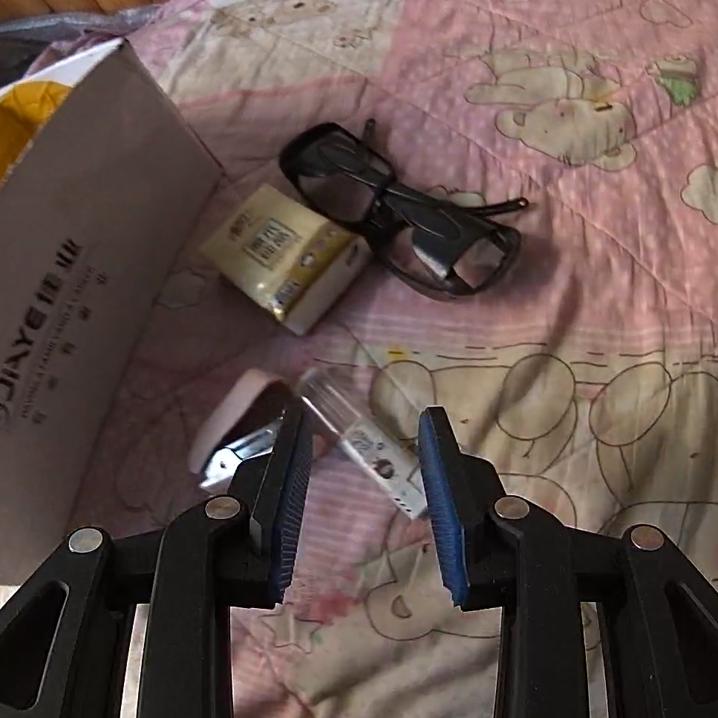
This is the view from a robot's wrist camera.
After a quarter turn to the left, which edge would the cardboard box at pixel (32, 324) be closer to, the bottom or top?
bottom

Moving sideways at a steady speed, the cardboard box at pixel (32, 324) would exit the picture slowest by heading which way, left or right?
right

